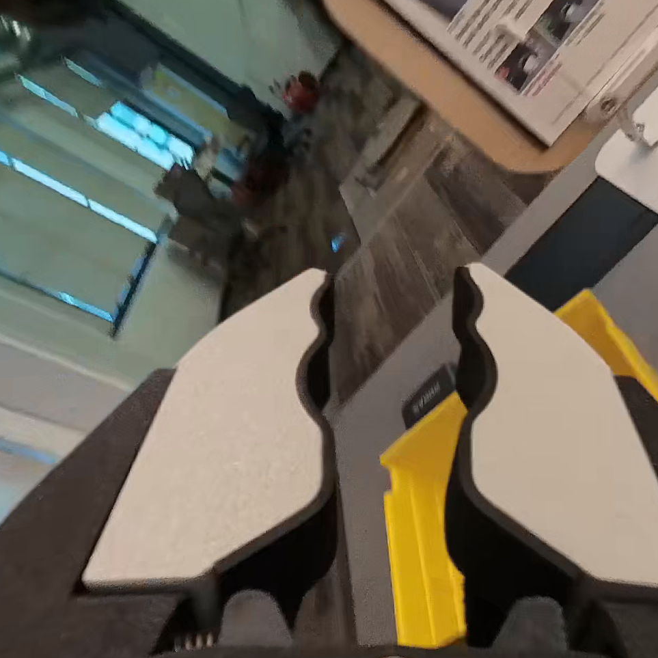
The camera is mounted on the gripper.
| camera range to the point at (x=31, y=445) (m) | 3.2 |
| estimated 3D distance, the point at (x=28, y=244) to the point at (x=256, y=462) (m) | 5.0 |
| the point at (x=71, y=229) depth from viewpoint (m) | 5.0 |
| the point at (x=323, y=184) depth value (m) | 4.6 |
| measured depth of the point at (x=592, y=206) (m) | 0.5 |
